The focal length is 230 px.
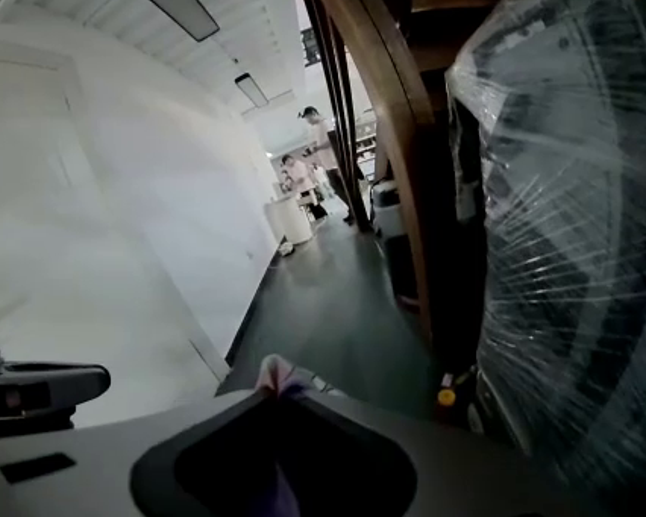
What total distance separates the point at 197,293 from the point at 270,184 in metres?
3.433

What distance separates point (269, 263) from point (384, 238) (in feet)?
5.928

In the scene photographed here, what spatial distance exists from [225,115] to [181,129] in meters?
1.615

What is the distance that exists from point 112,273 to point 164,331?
1.202 feet

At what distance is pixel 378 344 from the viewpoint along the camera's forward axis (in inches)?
45.36

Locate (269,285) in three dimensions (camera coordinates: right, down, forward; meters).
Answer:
(-0.562, 0.286, 2.347)

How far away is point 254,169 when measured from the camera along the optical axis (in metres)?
3.471

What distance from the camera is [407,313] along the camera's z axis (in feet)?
4.298

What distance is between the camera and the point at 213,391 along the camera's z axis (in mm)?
1064

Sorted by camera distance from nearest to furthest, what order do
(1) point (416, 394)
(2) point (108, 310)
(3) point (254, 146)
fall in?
(2) point (108, 310), (1) point (416, 394), (3) point (254, 146)

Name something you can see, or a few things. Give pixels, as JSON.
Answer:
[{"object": "cloth", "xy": [275, 508]}]

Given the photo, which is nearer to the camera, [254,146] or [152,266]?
[152,266]

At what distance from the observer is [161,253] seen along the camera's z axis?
1.037m

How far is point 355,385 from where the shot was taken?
0.954m

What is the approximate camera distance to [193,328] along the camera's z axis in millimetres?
1088

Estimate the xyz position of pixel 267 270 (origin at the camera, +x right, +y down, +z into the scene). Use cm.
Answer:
(-64.9, 14.0, 264.4)

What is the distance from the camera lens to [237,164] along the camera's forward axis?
274.6 centimetres

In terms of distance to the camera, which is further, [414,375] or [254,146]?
[254,146]
